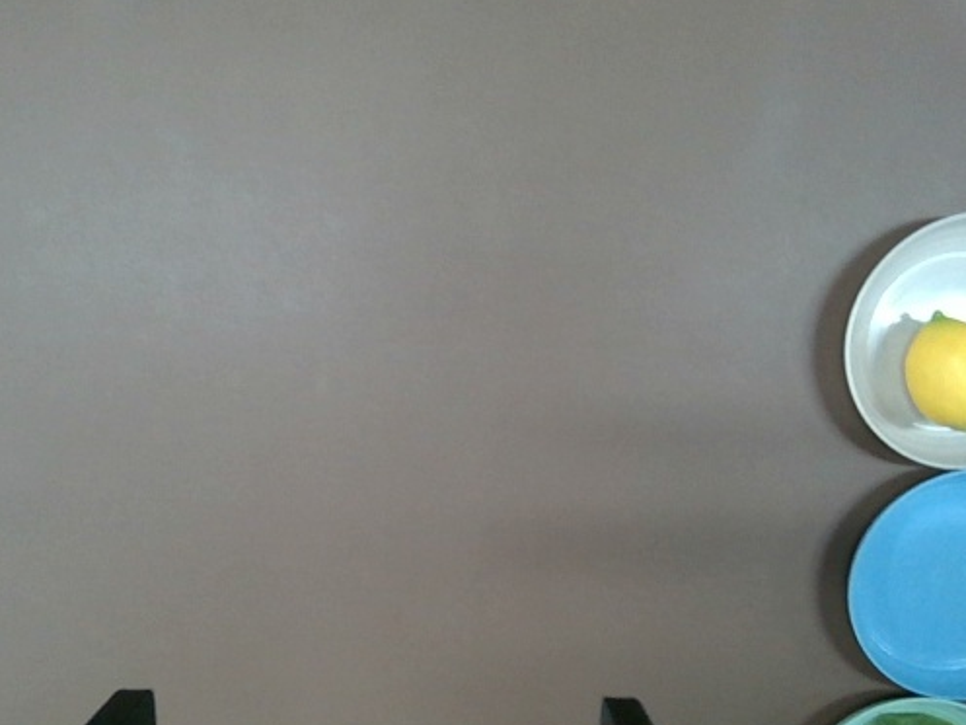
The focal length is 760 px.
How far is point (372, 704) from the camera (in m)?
0.67
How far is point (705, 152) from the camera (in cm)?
58.6
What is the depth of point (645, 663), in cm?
65.6
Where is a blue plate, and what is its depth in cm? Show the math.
Position in the image: (951, 583)
Endpoints: (945, 474), (945, 696)
Size in the image = 696 - 474 = 222 px
Physical size: about 19.4 cm
Depth = focal length * physical size / size in the image = 760 * 19.4 / 222 = 66.4 cm
